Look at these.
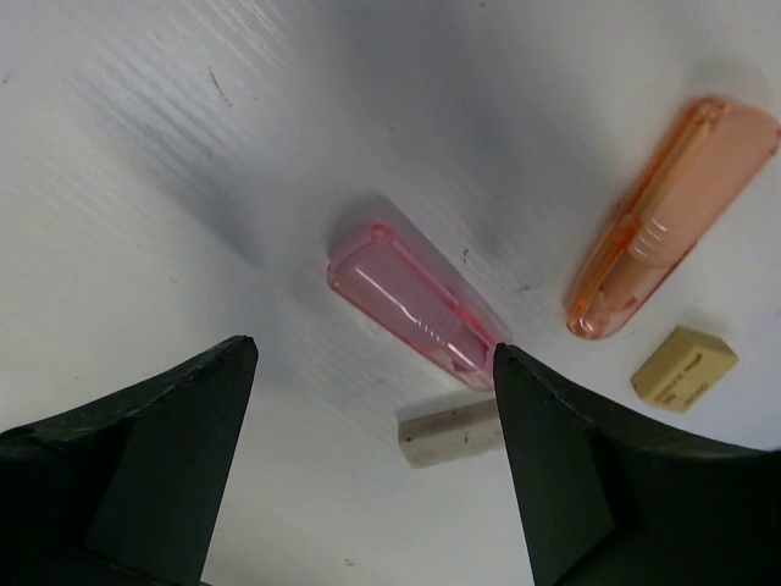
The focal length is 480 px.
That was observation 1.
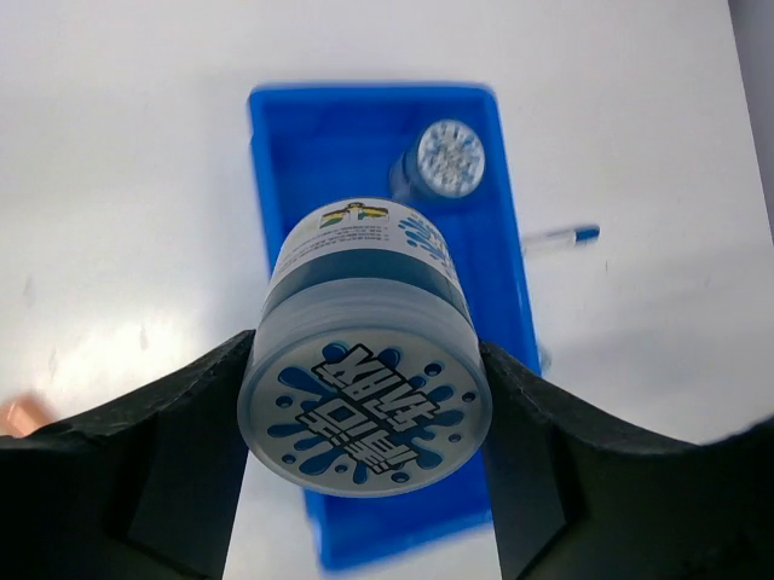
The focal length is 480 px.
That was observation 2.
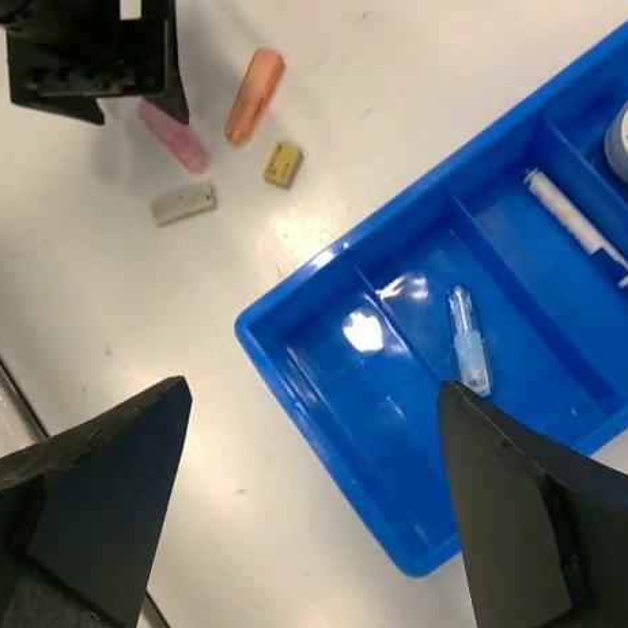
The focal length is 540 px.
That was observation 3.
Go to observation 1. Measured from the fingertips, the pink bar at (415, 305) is 22 millimetres away.
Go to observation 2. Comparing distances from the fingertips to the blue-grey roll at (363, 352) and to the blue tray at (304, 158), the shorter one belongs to the blue-grey roll.
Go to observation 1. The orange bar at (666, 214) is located 97 millimetres from the end effector's fingertips.
